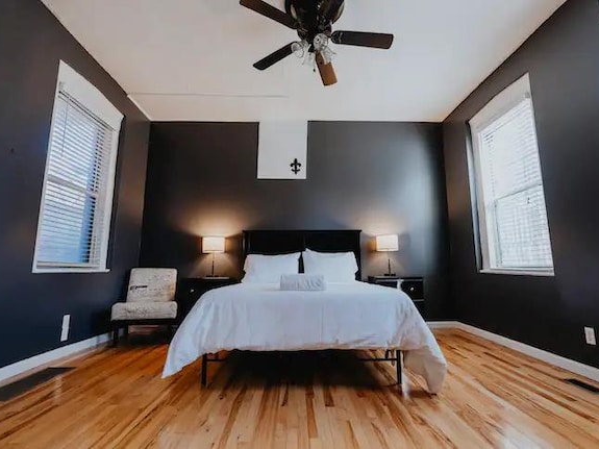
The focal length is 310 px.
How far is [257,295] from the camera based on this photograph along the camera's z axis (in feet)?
7.20

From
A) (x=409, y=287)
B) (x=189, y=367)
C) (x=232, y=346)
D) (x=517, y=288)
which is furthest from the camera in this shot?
(x=409, y=287)

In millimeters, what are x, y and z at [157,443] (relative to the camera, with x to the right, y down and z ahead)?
(-646, 1000, 1441)

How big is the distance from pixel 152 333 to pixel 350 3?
411cm

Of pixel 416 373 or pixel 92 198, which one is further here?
pixel 92 198

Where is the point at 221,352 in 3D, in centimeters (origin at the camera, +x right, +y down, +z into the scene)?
(-77, 128, 313)

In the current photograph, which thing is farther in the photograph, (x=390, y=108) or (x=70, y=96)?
(x=390, y=108)

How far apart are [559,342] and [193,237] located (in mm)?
4199

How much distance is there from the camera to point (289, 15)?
91.7 inches

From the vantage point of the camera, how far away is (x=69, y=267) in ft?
10.0

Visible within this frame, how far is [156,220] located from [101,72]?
190 centimetres

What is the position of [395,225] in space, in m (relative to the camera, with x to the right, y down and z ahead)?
(1.38, 0.02, 4.48)

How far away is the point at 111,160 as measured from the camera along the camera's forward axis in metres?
3.74

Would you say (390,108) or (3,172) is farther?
(390,108)

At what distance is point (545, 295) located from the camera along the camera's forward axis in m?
2.76

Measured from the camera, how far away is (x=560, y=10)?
260 centimetres

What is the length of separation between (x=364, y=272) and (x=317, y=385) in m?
2.38

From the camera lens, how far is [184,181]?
179 inches

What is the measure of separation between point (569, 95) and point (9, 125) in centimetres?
436

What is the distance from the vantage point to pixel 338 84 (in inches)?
146

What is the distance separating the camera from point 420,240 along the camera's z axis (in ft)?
14.6

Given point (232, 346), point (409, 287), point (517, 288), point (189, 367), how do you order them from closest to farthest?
1. point (232, 346)
2. point (189, 367)
3. point (517, 288)
4. point (409, 287)

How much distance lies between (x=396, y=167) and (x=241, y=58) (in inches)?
102
